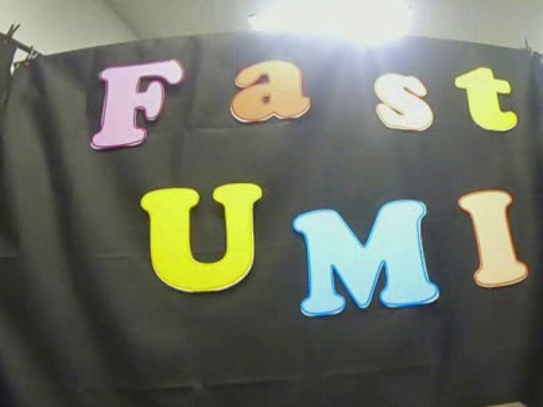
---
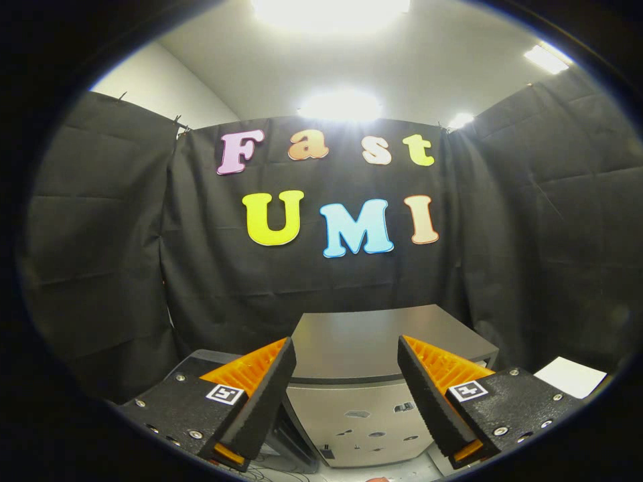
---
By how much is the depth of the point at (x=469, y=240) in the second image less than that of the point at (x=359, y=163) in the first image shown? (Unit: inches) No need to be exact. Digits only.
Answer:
10
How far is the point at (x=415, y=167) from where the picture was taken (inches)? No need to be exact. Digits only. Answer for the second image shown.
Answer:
45
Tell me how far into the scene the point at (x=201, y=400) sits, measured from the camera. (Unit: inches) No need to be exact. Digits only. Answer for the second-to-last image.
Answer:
41
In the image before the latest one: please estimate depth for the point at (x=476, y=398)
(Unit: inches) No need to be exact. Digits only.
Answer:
37
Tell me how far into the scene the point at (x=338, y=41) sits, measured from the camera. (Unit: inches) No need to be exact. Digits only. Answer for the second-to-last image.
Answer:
54
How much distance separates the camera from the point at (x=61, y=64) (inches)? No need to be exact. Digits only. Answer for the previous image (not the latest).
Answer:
53
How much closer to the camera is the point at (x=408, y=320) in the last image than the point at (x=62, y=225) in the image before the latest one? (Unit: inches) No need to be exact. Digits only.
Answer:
27
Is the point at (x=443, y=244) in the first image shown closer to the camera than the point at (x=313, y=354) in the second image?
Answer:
no
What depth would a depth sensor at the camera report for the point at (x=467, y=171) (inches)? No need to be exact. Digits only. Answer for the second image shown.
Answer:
38
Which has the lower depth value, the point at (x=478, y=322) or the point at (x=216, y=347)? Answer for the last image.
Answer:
point at (x=478, y=322)
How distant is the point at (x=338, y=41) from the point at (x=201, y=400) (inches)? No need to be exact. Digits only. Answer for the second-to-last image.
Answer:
52
